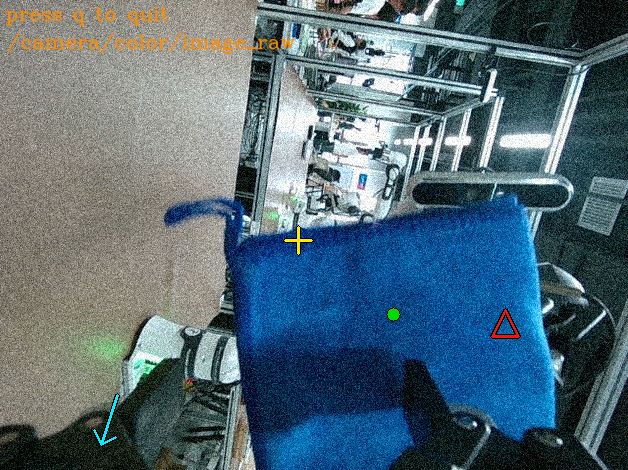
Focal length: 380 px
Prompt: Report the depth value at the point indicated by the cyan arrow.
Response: Maybe 9.4 centimetres.

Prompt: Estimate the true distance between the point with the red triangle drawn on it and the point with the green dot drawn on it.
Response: Somewhere around 4.8 centimetres.

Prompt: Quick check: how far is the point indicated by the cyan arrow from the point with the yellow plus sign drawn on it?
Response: Roughly 8.8 centimetres in a straight line.

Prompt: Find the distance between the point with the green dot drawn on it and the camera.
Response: Roughly 15.3 centimetres.

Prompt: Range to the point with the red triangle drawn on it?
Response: Around 15.7 centimetres.

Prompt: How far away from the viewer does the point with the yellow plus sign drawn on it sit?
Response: Its depth is about 14.8 centimetres.

